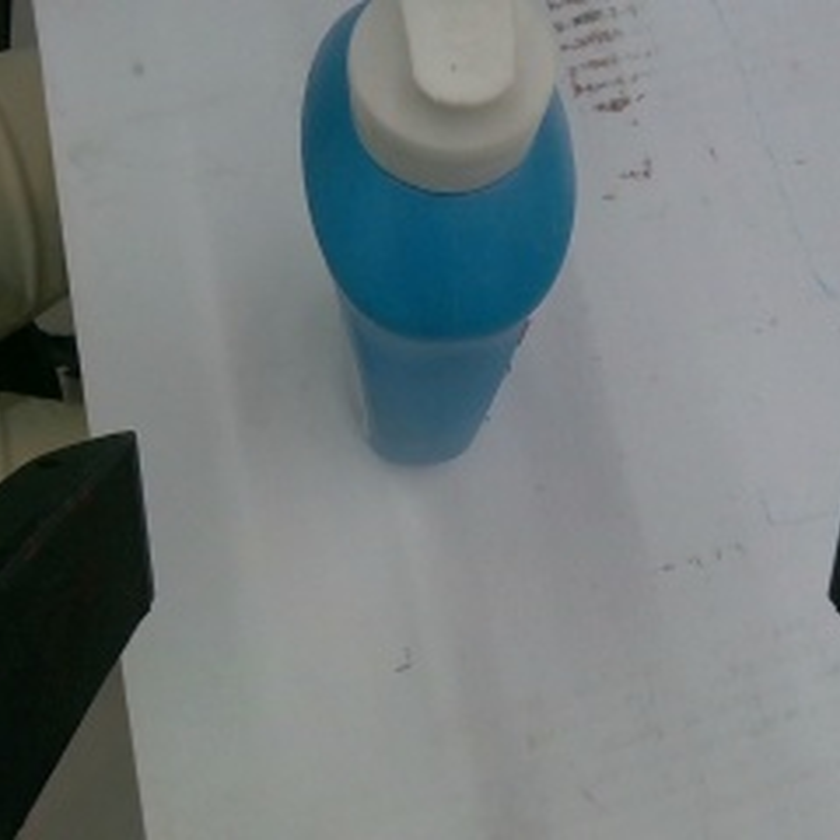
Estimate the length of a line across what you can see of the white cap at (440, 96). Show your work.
Real size ≈ 3.0 cm
Edge pixels: (351, 96), (547, 96)
Size in the image = 547 − 351 = 196 px
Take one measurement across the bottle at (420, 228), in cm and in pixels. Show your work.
Real size ≈ 4.7 cm
Edge pixels: (320, 243), (573, 207)
Size in the image = √((573 − 320)² + (243 − 207)²) = 256 px
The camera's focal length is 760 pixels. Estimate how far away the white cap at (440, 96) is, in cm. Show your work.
Distance = focal length × real size / size in the image = 760 × 3.0 / 196 = 11.6 cm
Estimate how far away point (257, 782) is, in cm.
25.9
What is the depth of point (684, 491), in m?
0.282
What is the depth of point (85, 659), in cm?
7.9
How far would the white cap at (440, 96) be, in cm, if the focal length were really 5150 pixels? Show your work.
Distance = focal length × real size / size in the image = 5150 × 3.0 / 196 = 78.8 cm
